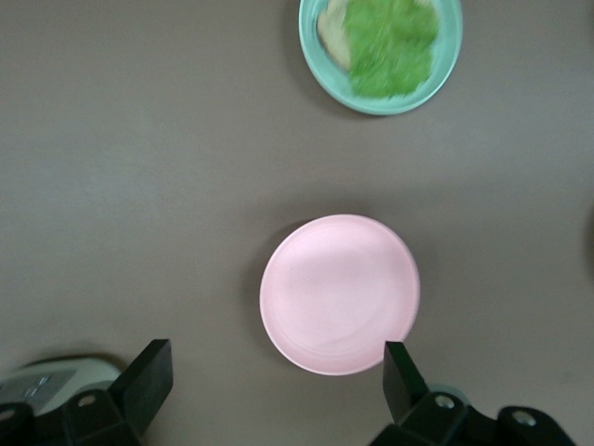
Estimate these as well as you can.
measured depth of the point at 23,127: 387mm
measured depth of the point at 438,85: 432mm
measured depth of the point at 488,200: 480mm
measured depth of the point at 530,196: 489mm
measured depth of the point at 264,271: 417mm
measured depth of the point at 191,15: 401mm
